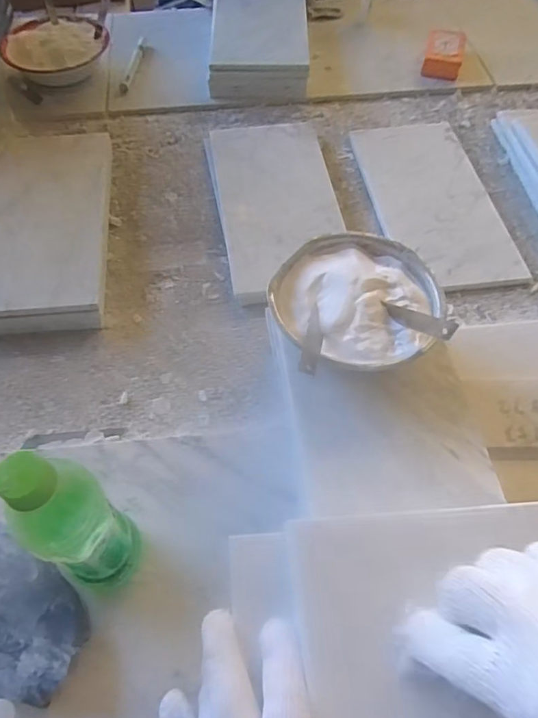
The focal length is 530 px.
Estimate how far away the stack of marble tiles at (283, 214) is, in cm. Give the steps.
Edge pixels: (230, 129), (264, 302)
Real size ≈ 23.0 cm
Size in pixels = √((264 − 230)² + (302 − 129)²) = 176 px
Depth = focal length × real size / size in pixels = 530 × 23.0 / 176 = 69.3 cm
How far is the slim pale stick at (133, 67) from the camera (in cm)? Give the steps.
Edge pixels: (144, 38), (121, 95)
Real size ≈ 10.0 cm
Size in pixels = √((144 − 121)² + (95 − 38)²) = 61 px
Depth = focal length × real size / size in pixels = 530 × 10.0 / 61 = 86.9 cm
